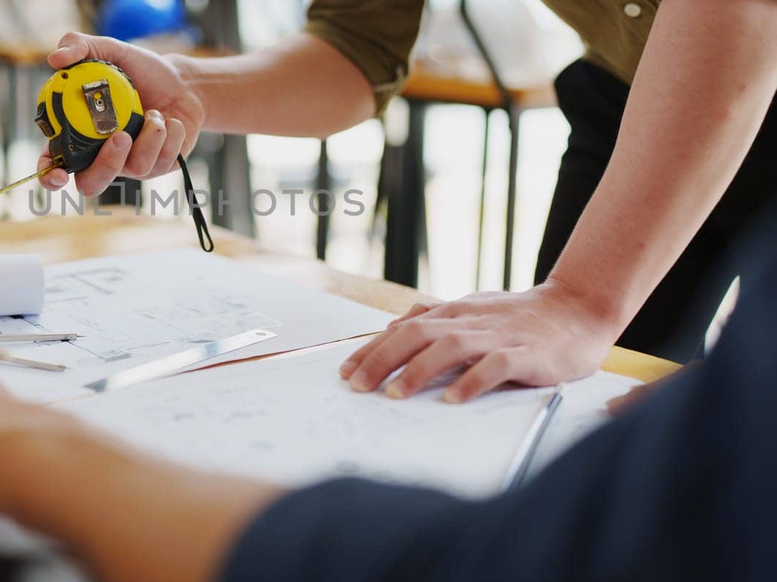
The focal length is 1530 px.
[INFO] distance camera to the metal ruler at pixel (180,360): 962 mm
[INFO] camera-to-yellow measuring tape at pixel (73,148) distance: 1087 mm
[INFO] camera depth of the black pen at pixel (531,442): 847 mm
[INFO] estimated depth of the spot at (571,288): 991 mm
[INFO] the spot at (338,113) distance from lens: 1328 mm
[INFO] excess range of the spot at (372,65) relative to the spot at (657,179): 345 mm
